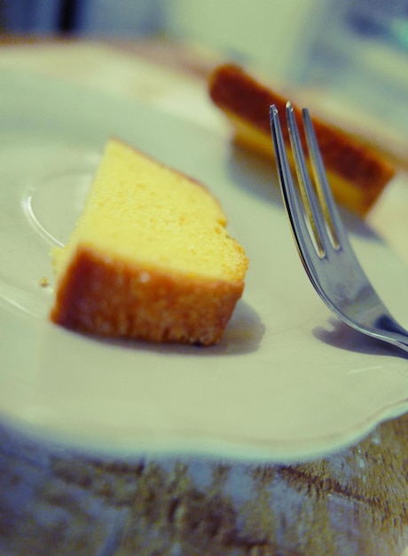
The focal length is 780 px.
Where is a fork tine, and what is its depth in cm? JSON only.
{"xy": [289, 190], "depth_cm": 19.9}
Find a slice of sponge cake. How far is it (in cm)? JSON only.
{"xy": [148, 257], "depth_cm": 18.4}
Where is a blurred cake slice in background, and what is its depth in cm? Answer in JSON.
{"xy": [334, 142], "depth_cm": 28.6}
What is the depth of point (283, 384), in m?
0.17
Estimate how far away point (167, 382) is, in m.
0.17
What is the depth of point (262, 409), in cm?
16.3
